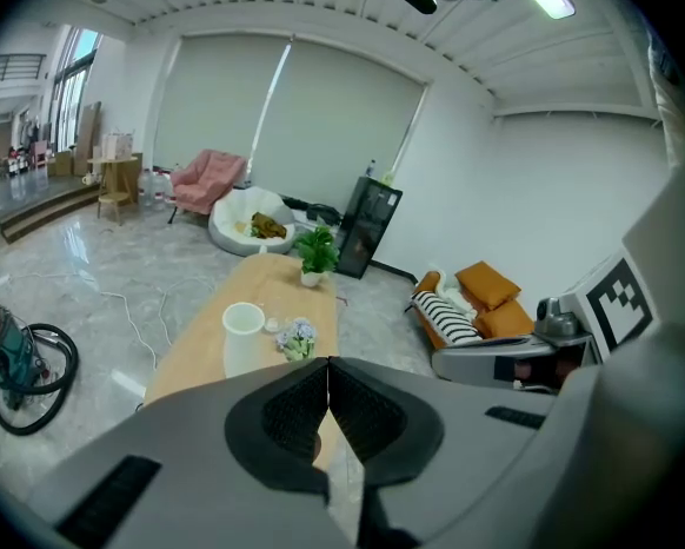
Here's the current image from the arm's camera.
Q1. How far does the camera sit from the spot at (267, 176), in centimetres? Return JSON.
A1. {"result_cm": 201.2}

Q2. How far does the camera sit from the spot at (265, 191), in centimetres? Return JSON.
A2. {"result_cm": 186.5}

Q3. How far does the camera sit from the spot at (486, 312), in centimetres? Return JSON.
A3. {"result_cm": 128.5}

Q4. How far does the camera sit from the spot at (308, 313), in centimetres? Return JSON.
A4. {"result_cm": 70.6}

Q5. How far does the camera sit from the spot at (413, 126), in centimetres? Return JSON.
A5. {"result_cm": 170.6}

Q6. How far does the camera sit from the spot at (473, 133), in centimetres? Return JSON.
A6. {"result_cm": 167.8}

